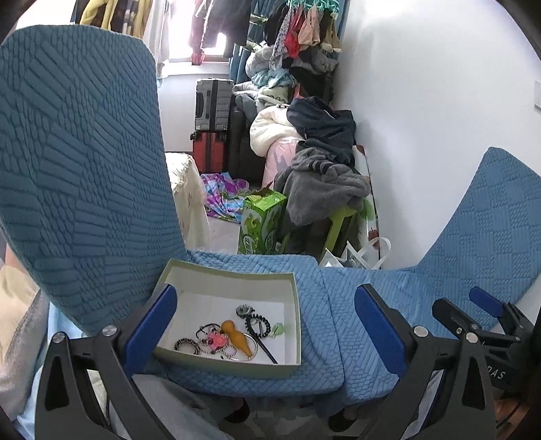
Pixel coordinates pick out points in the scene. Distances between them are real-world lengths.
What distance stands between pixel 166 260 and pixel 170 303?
0.336 m

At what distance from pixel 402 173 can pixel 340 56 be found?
1.108 meters

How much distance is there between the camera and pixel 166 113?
5.895 ft

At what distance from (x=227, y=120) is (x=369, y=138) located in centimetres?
97.0

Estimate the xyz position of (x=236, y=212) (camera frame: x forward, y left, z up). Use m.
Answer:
(1.301, 0.209, 0.045)

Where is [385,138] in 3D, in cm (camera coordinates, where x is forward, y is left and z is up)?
(87.3, -55.6, 39.3)

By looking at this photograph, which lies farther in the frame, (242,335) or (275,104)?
(275,104)

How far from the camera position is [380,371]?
316 millimetres

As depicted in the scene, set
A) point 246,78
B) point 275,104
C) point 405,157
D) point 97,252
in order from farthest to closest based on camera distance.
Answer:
point 246,78
point 275,104
point 405,157
point 97,252

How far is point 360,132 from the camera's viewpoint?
3.541ft

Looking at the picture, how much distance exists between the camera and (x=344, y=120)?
102.4cm

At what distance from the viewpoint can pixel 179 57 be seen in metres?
1.453

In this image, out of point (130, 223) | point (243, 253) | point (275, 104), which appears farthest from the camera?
point (275, 104)

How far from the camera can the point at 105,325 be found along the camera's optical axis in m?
0.172

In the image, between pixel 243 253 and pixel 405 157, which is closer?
pixel 405 157

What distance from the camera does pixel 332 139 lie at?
0.924 m

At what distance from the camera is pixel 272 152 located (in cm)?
115.9

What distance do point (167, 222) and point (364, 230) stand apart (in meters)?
0.831

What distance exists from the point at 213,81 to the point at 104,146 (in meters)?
1.350

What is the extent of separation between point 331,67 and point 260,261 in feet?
4.864

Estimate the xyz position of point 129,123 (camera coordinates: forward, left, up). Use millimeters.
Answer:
(239, 205, 143)

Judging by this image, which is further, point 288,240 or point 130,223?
point 288,240

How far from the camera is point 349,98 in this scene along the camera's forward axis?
1161 millimetres
